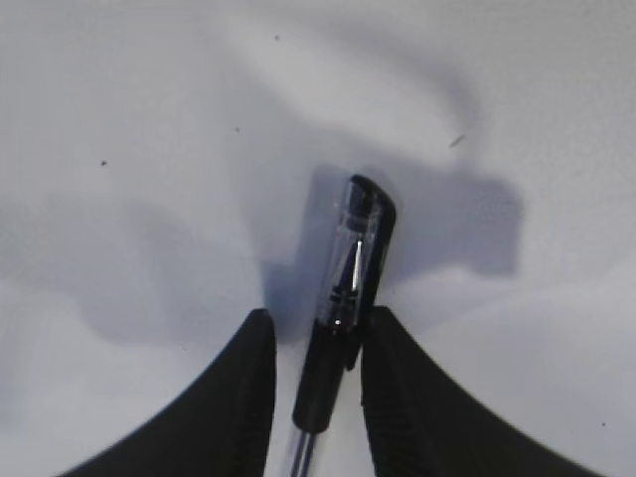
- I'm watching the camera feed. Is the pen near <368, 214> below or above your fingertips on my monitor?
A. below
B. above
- B
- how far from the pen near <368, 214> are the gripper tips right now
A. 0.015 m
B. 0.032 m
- B
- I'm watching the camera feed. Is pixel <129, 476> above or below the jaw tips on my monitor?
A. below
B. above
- A
